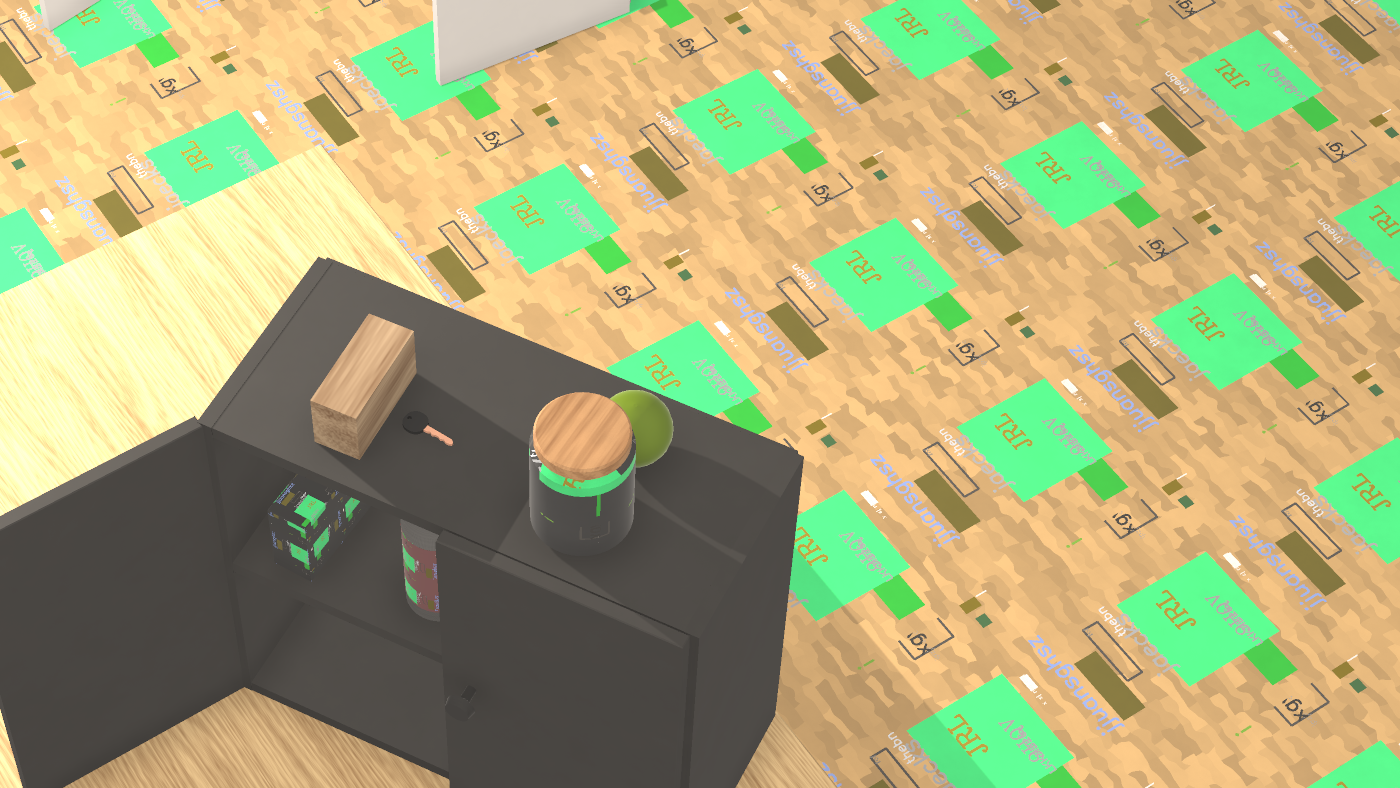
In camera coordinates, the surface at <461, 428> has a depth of 8.6 ft.
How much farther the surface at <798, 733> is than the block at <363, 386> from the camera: 3.7 ft.
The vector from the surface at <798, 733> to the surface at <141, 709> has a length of 3.5 ft.
